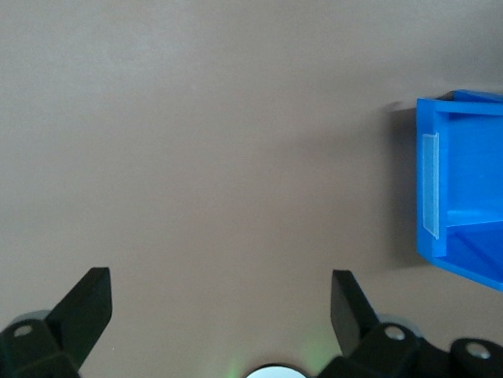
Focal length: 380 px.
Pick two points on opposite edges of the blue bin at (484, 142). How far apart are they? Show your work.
True size ≈ 25.2 cm
Opposite edges: (483, 93), (483, 283)
Size in pixels = 283 - 93 = 190 px
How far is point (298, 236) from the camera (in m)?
0.62
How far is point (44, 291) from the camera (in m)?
0.66
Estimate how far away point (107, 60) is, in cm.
56.7
